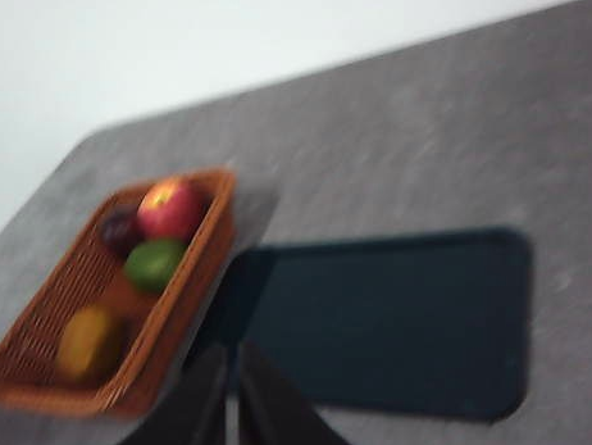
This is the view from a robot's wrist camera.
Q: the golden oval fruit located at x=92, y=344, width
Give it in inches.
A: 2.2in
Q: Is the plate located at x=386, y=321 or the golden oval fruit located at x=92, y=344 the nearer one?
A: the plate
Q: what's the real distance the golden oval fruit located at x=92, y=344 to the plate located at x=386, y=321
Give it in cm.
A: 25.5cm
